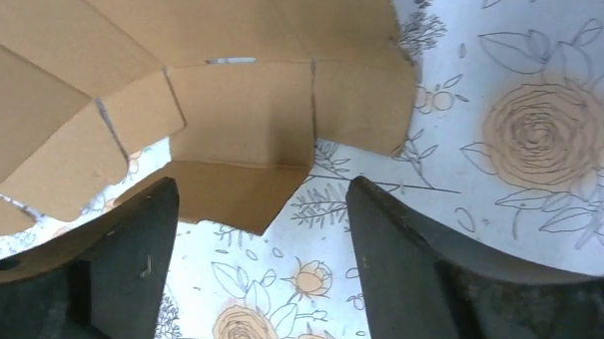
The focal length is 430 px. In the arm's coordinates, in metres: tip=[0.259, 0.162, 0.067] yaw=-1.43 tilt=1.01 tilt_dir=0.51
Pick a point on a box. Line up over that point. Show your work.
Box: at (44, 6)
Going straight down, the gripper lands at: (331, 176)
Gap right in the picture ≈ -0.105 m
Gap up in the picture ≈ 0.078 m
Picture right, in the arm's axes = (cos(yaw), sin(yaw)) = (cos(-1.43), sin(-1.43)) = (0.140, -0.990)
Picture up, in the arm's axes = (-sin(yaw), cos(yaw)) = (0.990, 0.140)
Move = gap right × picture right + gap up × picture up = -0.105 × (0.140, -0.990) + 0.078 × (0.990, 0.140) = (0.063, 0.115) m
Goal = tip + move = (0.259, 0.162) + (0.063, 0.115) = (0.322, 0.277) m
Length of the move = √(0.063² + 0.115²) = 0.131 m
Lined up before moving (within 0.02 m)? 0.131 ≥ 0.02, so no
